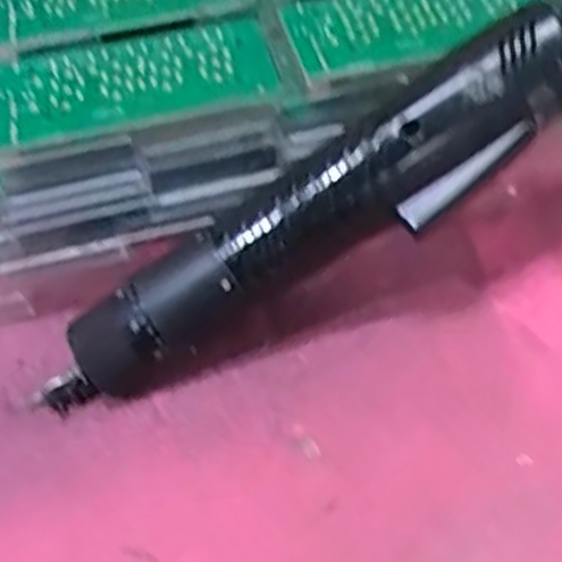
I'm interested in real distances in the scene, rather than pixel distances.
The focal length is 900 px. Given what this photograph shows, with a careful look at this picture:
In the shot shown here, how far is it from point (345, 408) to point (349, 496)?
0.033 m

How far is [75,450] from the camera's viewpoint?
312 millimetres

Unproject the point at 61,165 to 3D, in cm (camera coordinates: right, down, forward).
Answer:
(-8.0, -4.2, 33.6)

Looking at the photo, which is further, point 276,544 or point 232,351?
point 232,351

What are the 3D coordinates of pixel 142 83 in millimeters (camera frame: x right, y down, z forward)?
(-53, -75, 350)

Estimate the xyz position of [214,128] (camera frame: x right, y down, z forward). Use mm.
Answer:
(-24, -55, 327)

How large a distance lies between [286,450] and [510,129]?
0.421ft

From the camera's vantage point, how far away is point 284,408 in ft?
1.024

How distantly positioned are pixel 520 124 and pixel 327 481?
0.132 meters

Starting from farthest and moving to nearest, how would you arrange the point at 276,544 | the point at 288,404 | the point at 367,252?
1. the point at 367,252
2. the point at 288,404
3. the point at 276,544

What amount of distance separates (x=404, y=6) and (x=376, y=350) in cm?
14.4

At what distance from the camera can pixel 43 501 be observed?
0.300m

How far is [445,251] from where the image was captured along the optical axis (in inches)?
13.63

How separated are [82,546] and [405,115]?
0.173 metres

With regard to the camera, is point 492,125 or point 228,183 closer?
point 492,125

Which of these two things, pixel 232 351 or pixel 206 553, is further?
pixel 232 351

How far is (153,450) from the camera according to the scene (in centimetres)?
30.8

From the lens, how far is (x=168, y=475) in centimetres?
30.0

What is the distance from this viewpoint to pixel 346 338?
0.328 metres

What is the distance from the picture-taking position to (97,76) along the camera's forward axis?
35.5cm

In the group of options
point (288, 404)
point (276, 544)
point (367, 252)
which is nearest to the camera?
point (276, 544)

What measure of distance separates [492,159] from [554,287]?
0.217 feet

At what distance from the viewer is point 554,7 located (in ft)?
0.944
